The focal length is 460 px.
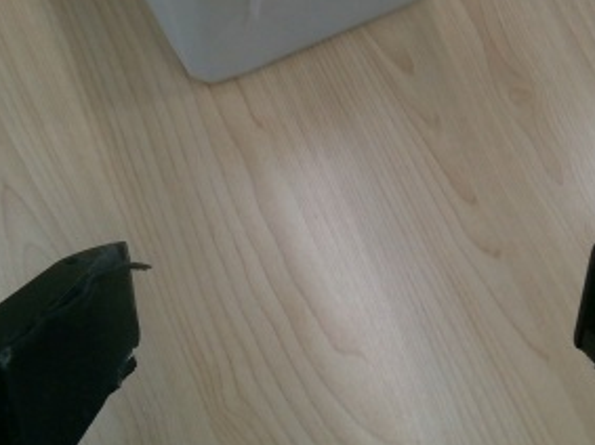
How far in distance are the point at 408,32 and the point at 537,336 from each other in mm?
190

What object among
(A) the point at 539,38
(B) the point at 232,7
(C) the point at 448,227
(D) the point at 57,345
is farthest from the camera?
(A) the point at 539,38

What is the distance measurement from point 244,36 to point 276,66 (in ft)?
0.149

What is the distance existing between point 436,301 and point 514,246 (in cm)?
5.7

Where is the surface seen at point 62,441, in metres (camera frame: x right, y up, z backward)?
(-0.034, -0.032, -0.068)

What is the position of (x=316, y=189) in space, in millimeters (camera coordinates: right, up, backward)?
(11, 17, -247)

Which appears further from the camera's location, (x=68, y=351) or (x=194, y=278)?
(x=194, y=278)

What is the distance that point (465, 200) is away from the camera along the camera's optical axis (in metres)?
0.256

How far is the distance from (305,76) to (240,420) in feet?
0.607

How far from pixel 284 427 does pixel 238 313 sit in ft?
0.203

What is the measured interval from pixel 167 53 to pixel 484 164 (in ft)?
0.612

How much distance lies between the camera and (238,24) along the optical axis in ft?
0.647

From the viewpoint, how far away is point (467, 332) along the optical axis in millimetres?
246

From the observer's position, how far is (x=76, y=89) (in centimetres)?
24.0

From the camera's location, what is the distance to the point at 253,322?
0.767ft

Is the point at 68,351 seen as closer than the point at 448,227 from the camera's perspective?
Yes

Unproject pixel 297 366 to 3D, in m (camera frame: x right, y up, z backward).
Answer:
(0.000, -0.074, -0.233)

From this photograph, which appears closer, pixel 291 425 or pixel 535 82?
pixel 291 425

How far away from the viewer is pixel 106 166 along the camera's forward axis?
236 mm

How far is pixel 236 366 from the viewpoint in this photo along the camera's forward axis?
9.05 inches

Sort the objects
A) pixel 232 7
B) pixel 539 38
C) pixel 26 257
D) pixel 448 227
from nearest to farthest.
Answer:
1. pixel 232 7
2. pixel 26 257
3. pixel 448 227
4. pixel 539 38

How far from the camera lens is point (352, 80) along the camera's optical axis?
0.258m

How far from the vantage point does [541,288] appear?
0.254 m
